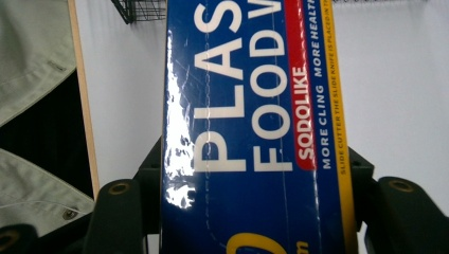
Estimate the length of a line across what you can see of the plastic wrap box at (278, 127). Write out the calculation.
True size ~ 5.6 cm
Edge pixels: (163, 127), (343, 127)
Size in the image = 343 - 163 = 180 px
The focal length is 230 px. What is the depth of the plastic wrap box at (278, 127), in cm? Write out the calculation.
Distance from the camera = focal length * true size / size in the image = 230 * 5.6 / 180 = 7.2 cm
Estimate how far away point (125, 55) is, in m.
0.256
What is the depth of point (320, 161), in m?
0.068
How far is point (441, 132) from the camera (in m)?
0.278
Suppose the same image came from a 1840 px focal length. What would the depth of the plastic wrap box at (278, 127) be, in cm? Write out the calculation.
Distance from the camera = focal length * true size / size in the image = 1840 * 5.6 / 180 = 57.2 cm
